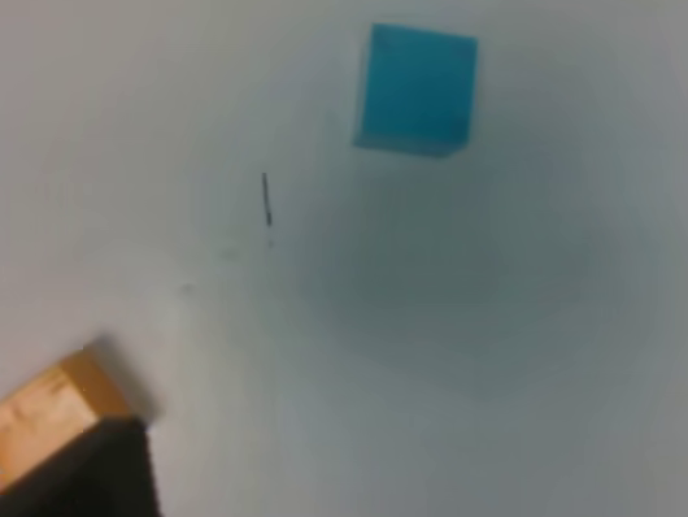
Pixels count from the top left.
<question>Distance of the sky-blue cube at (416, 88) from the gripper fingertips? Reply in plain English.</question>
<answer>Straight-line range from the fingertips to the sky-blue cube at (416, 88): 19.1 centimeters.</answer>
